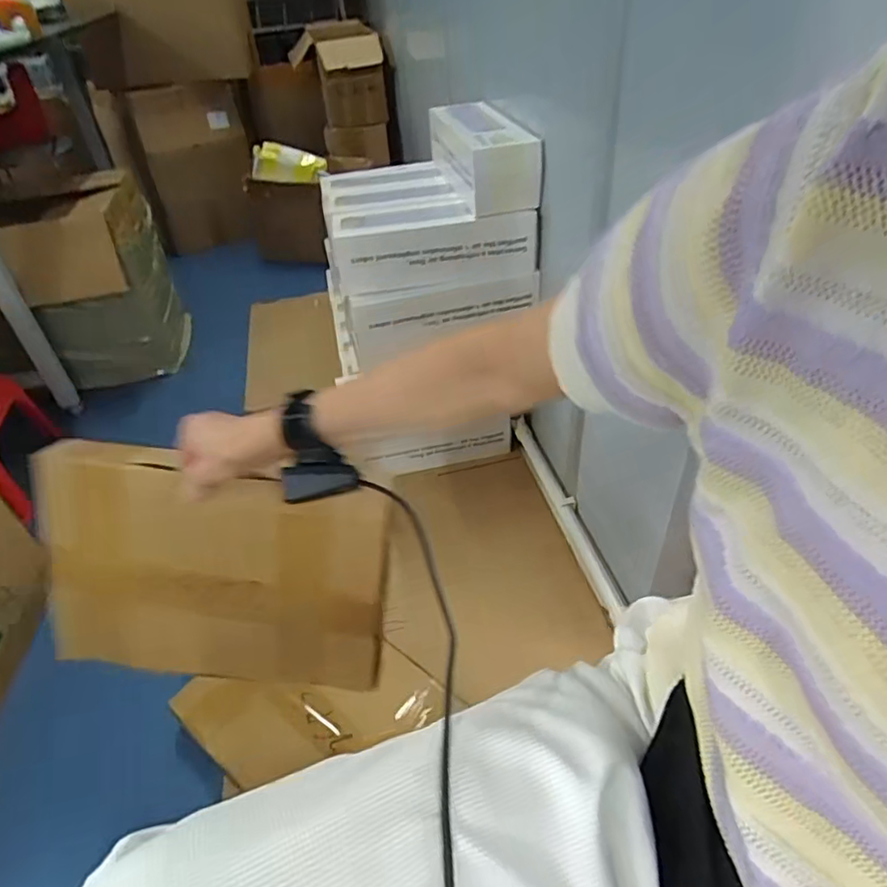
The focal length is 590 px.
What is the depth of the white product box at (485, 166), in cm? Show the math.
Edge pixels: (483, 101), (483, 216)
True size ~ 20.2 cm
Size in the image = 216 - 101 = 115 px
Distance from the camera = focal length * true size / size in the image = 590 * 20.2 / 115 = 103.6 cm
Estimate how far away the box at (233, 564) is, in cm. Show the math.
Edge pixels: (40, 539), (387, 573)
True size ~ 37.4 cm
Size in the image = sqrt((387 - 40)**2 + (573 - 539)**2) = 349 px
Distance from the camera = focal length * true size / size in the image = 590 * 37.4 / 349 = 63.2 cm
